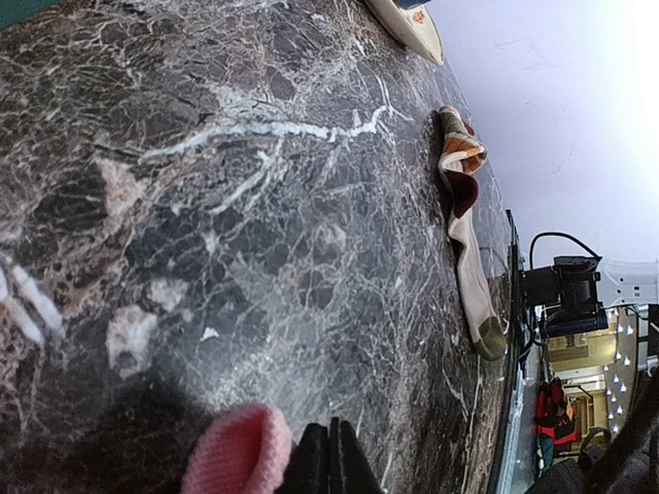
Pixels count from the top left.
So how far away from us is pixel (178,376) in this picture (millimetres)? Digits only.
79
Pixel (106,121) or pixel (366,252), farther from camera?
pixel (366,252)
How much distance separates the camera from pixel (511,341) (millimetres)? Digits only.
427
Report the depth difference of pixel (531,379) with respect to pixel (295,321). (Unit: millimetres) Digits only.
449
